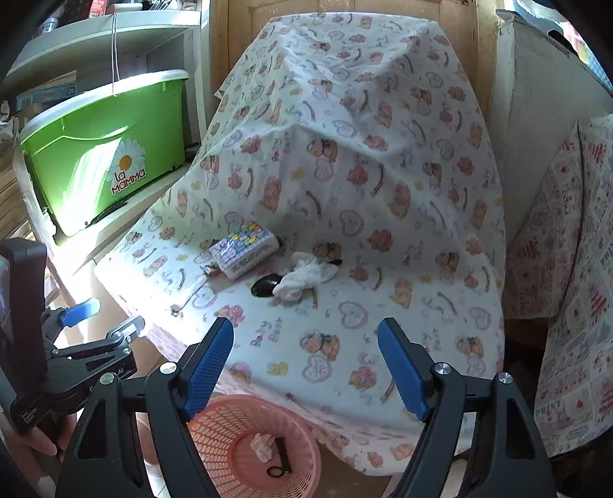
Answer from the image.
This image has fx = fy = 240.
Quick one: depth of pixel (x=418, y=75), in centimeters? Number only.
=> 26.5
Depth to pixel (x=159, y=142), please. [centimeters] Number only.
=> 44.9
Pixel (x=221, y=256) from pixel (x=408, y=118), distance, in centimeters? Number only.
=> 32.1
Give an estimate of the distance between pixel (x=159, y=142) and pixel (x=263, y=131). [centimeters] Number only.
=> 37.1
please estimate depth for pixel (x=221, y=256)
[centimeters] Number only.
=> 26.6
